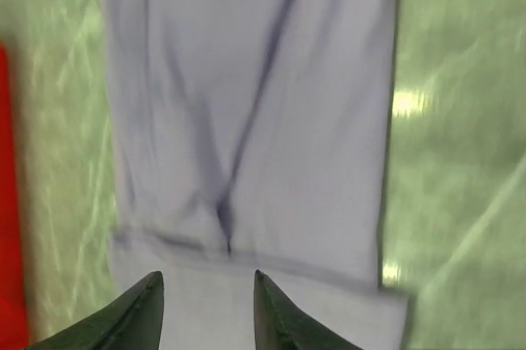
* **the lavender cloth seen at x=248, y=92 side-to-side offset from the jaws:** 23 mm to the right
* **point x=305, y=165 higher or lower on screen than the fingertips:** higher
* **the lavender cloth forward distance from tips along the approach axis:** 170 mm
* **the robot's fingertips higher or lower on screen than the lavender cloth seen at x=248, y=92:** lower
